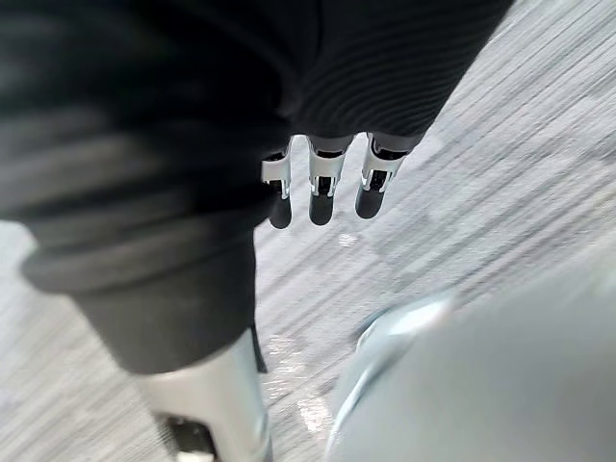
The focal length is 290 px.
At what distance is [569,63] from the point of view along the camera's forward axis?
1.584 ft

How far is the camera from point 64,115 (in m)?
0.041

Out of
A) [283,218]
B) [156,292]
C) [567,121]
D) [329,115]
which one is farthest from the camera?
[567,121]

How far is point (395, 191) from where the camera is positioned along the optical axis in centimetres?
56.1

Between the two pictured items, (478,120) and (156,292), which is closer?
(156,292)

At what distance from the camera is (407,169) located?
555mm

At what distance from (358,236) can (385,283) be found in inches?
4.10

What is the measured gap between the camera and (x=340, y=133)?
0.300ft

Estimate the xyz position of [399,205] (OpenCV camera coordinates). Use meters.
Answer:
(0.191, -0.071, 0.557)

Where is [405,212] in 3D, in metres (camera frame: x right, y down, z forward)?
(0.200, -0.058, 0.553)

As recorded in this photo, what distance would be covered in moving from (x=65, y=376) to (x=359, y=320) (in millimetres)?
878

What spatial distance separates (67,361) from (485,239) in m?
1.111

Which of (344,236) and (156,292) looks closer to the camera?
(156,292)

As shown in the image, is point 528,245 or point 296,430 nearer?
point 528,245

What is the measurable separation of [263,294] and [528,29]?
0.701 metres

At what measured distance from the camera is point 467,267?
51.4 cm

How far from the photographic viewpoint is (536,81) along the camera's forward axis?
0.497 m

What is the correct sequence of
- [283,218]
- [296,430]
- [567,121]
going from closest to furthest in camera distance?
[283,218]
[567,121]
[296,430]

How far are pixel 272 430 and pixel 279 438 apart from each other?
20mm

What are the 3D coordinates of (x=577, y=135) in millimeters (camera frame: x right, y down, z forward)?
(456, -177, 473)

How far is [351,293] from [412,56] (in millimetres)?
536

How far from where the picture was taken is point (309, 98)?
0.072 meters

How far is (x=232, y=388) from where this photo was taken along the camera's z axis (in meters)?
0.065
